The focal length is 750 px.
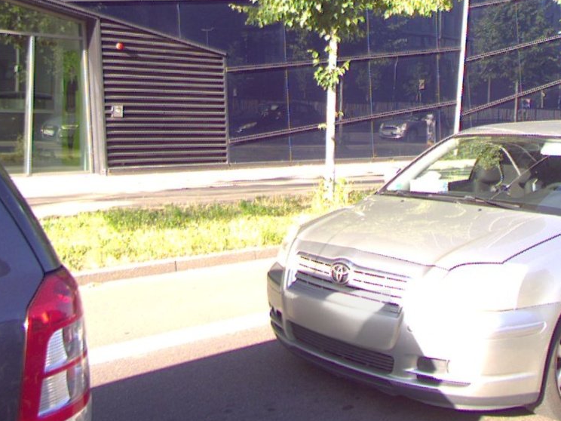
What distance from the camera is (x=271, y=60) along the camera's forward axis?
1509 centimetres

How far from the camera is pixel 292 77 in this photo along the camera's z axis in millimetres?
15475

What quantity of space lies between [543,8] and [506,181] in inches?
752

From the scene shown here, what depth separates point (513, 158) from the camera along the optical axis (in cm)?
574

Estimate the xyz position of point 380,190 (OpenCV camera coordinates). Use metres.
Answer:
(0.67, -0.14, 5.09)

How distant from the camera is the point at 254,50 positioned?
14773 millimetres

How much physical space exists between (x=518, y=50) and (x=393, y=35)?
5.66m

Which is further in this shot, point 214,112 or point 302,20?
point 214,112

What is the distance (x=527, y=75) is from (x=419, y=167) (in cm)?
1819

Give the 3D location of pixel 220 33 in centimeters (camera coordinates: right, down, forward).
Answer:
(-115, -325, 1404)

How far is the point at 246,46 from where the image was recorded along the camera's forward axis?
14.6 meters

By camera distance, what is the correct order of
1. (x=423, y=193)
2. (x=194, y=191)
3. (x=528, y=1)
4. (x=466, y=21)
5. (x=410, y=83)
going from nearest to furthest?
(x=423, y=193), (x=194, y=191), (x=410, y=83), (x=466, y=21), (x=528, y=1)

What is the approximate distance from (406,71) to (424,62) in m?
0.73

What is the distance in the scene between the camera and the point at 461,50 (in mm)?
19583

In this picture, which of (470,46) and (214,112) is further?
(470,46)

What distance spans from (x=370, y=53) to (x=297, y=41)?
7.84ft

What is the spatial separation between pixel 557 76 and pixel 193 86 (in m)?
13.9

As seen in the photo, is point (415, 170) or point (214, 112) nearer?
point (415, 170)

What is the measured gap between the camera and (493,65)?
815 inches

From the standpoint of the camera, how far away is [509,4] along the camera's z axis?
824 inches

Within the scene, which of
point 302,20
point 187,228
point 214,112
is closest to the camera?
point 187,228

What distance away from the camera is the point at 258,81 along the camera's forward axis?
48.9 feet

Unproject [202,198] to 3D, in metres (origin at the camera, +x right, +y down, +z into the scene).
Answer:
(-1.10, -0.16, 10.57)
